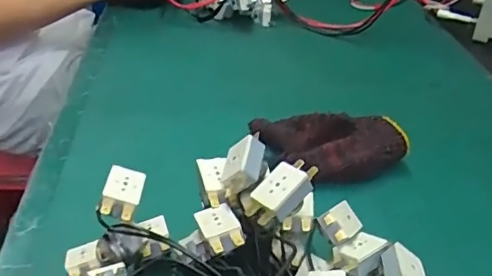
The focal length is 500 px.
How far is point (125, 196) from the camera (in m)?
0.367
